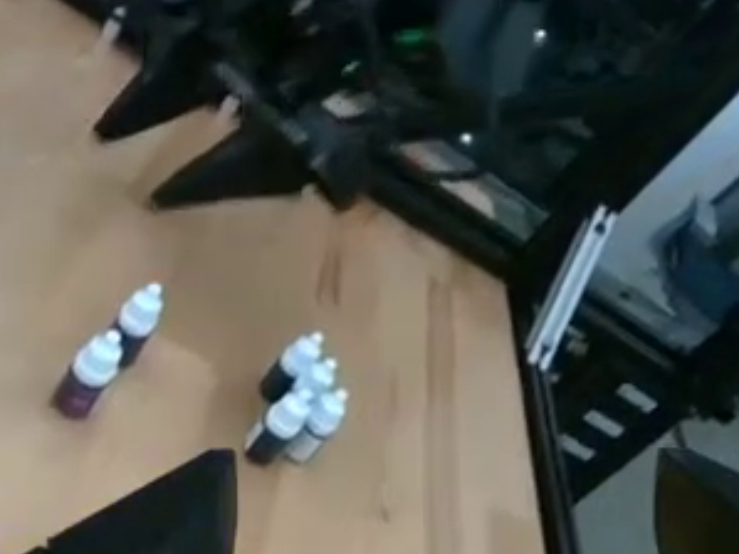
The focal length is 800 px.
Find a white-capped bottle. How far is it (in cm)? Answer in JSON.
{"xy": [327, 414], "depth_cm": 40.7}
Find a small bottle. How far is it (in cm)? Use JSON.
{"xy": [90, 374], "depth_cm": 34.5}
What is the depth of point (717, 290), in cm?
300.2
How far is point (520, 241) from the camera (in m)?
0.78
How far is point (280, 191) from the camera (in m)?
0.44
